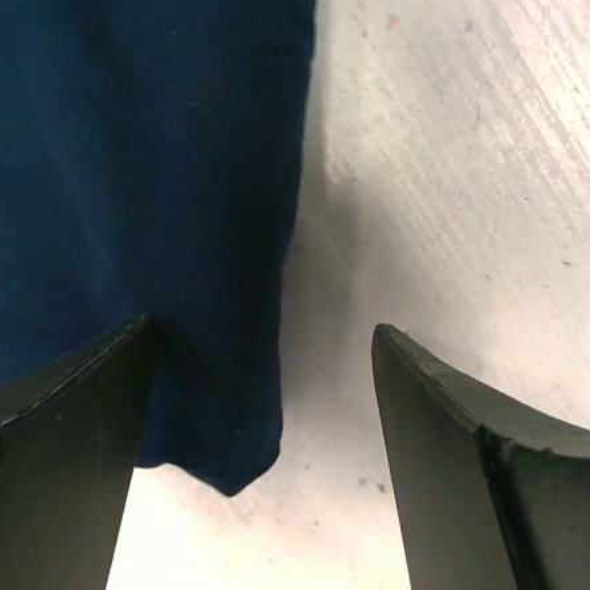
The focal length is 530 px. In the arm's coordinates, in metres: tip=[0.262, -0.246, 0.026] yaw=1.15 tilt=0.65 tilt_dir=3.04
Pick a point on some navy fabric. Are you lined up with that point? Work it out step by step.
Navy fabric: pixel (79, 116)
Going straight down, the gripper lands at: (270, 326)
Offset right in the picture ≈ -0.055 m
Offset up in the picture ≈ 0.060 m
Picture right, in the arm's axes = (cos(yaw), sin(yaw)) = (cos(1.15), sin(1.15)) = (0.408, 0.913)
Picture up, in the arm's axes = (-sin(yaw), cos(yaw)) = (-0.913, 0.408)
Move = offset right × picture right + offset up × picture up = -0.055 × (0.408, 0.913) + 0.060 × (-0.913, 0.408) = (-0.077, -0.026) m
New position = tip + move = (0.262, -0.246) + (-0.077, -0.026) = (0.185, -0.272) m
Distance to move = √((-0.077)² + (-0.026)²) = 0.081 m
Lined up (within 0.02 m)? 0.081 ≥ 0.02, so no
